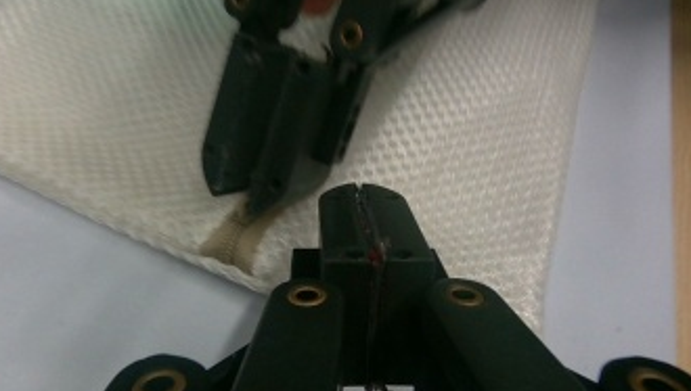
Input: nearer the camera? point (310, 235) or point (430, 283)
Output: point (430, 283)
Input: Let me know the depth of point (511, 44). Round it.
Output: 18 cm
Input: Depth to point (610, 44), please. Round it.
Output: 21 cm
